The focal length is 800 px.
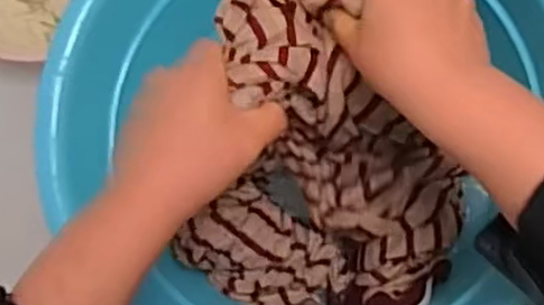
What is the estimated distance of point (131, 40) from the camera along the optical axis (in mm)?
556

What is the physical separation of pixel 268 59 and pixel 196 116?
0.065 m

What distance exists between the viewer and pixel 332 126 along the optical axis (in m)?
0.506

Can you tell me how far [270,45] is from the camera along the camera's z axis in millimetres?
472

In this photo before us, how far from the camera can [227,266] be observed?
0.545 meters

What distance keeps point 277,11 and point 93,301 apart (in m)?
0.201

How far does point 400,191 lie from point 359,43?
0.139m

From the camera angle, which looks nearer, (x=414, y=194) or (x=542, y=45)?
(x=542, y=45)

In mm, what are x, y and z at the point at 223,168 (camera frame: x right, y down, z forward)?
(-25, 8, 424)

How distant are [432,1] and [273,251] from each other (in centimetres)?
20.3

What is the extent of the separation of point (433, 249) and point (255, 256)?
124 mm

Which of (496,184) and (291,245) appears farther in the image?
(291,245)

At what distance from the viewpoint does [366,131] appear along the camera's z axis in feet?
1.719

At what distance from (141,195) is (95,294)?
53 mm

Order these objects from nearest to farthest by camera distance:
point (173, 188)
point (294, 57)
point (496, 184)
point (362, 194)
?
1. point (496, 184)
2. point (173, 188)
3. point (294, 57)
4. point (362, 194)

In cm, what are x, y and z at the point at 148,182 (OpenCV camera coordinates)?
(-6.0, 1.5, 39.9)

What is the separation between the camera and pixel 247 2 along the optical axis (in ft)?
1.555

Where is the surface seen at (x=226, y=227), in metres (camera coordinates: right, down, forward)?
(-0.030, 0.049, 0.527)

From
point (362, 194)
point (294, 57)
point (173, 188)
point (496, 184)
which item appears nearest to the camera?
point (496, 184)

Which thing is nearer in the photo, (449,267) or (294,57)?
(294,57)

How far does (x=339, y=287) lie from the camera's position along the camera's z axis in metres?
0.569

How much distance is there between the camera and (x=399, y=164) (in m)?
0.532

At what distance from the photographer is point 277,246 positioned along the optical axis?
0.537 m
